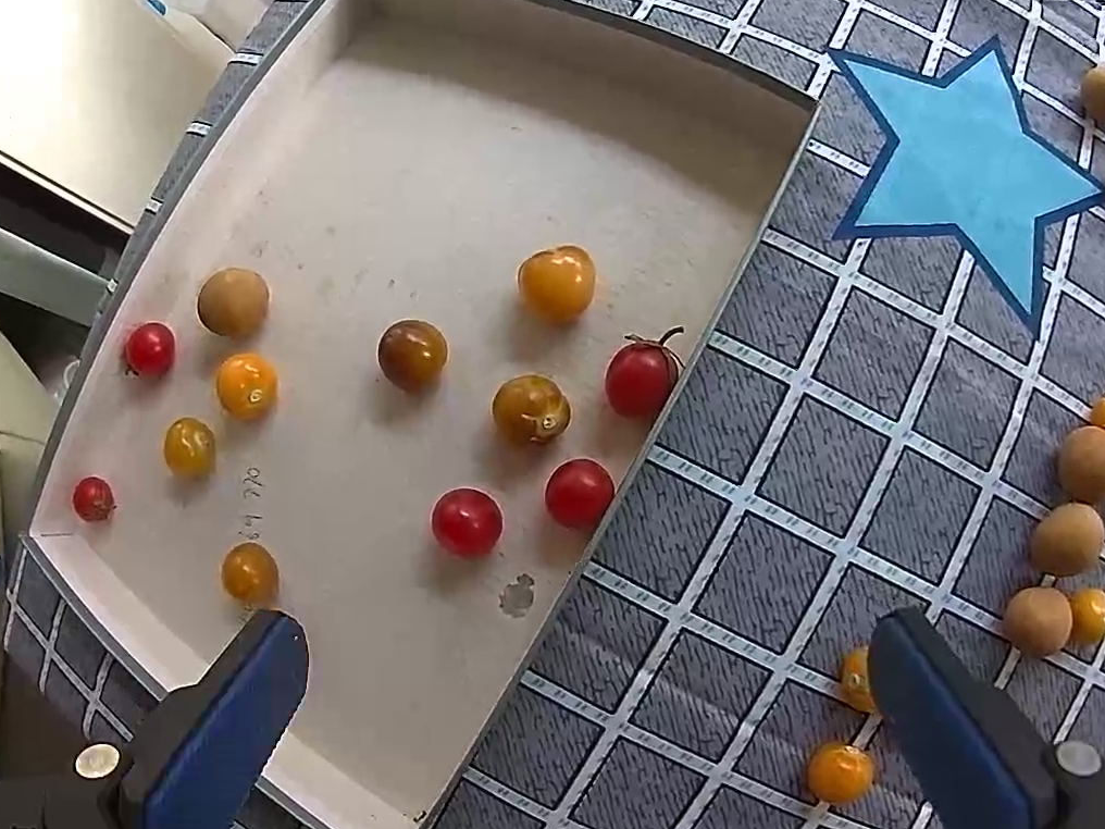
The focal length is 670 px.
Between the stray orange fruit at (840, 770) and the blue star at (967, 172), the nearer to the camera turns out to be the stray orange fruit.
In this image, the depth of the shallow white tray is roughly 10 in.
